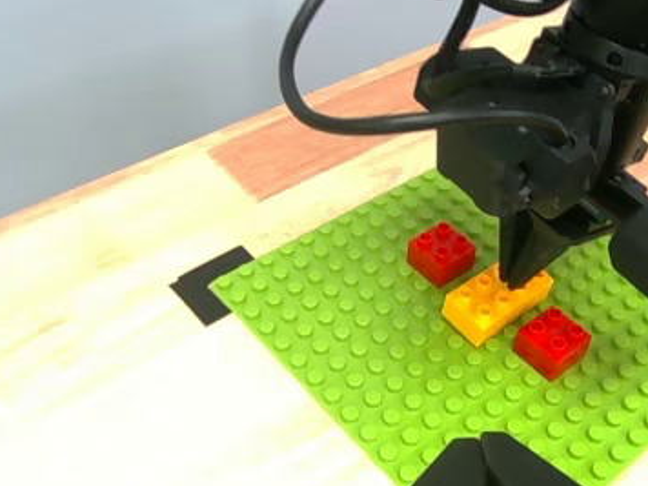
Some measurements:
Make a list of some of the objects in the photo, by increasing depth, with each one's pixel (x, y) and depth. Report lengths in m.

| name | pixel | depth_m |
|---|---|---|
| red lego brick | [552, 343] | 0.409 |
| red lego brick | [441, 253] | 0.452 |

